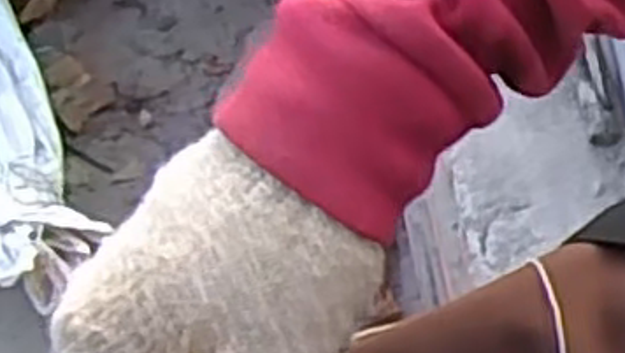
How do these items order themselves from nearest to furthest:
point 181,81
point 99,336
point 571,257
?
point 99,336, point 571,257, point 181,81

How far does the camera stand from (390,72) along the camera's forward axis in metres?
0.271

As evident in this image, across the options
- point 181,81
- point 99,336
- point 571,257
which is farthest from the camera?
point 181,81

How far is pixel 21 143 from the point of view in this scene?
1104 mm

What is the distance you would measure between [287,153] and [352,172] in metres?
0.016

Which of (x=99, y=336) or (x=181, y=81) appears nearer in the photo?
(x=99, y=336)

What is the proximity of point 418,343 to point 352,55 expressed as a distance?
0.120m

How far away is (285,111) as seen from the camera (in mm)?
272

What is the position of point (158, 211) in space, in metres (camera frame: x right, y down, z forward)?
(-0.037, 0.009, 0.284)

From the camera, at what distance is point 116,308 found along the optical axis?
0.276 m

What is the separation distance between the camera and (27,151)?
1101mm

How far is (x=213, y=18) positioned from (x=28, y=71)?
232mm

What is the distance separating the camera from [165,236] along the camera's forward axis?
27.7 cm

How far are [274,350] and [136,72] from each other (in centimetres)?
103.1

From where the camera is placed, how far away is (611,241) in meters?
0.369

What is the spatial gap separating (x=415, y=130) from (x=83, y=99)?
3.352ft

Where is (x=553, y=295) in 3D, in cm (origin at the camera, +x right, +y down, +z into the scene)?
(7.8, 3.9, 35.8)

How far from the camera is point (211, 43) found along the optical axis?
1287 mm

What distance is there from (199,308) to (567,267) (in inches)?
5.89

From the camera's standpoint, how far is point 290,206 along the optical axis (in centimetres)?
27.2

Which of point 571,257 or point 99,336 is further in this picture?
point 571,257

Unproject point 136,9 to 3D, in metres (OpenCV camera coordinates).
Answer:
(-0.198, -0.189, 1.313)
